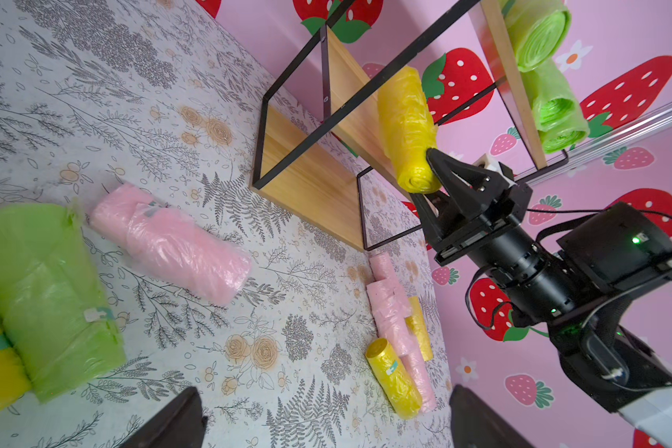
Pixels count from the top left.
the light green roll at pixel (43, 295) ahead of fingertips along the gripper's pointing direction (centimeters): 8.8
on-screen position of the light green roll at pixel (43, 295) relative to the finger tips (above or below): above
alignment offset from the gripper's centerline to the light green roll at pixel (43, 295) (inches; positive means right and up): -7.9, -0.9
